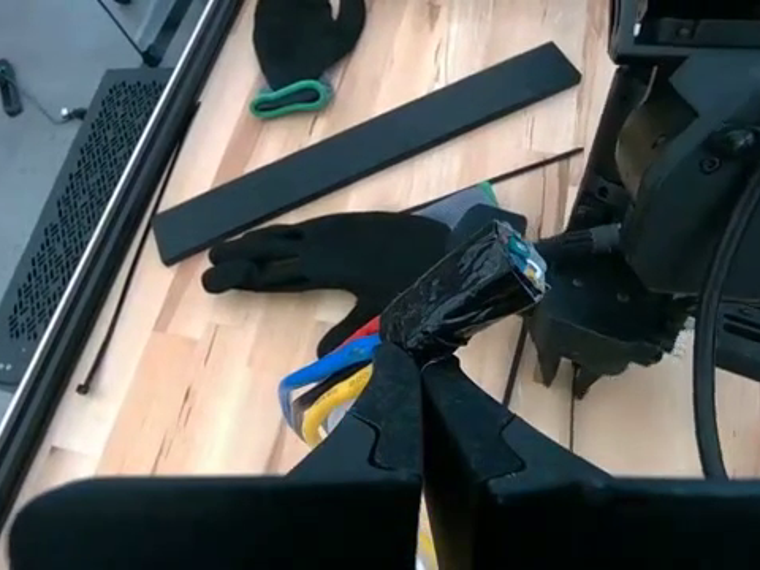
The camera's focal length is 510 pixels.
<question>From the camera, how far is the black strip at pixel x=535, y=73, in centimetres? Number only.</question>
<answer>45.8</answer>
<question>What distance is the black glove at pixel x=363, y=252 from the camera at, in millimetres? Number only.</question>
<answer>399</answer>
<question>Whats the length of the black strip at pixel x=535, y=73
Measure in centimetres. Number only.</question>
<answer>40.0</answer>
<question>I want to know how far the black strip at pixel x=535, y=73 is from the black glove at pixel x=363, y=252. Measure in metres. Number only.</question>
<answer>0.234</answer>
